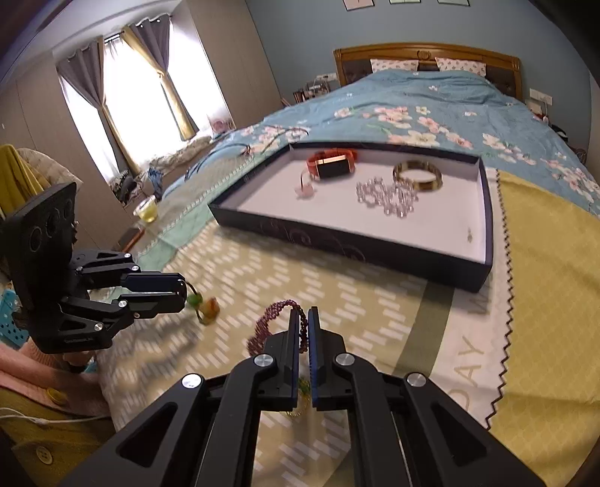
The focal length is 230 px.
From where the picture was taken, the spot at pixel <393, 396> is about 0.064 metres away.
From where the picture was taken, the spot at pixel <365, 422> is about 0.049 metres away.
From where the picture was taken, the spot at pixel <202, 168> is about 0.895 metres away.
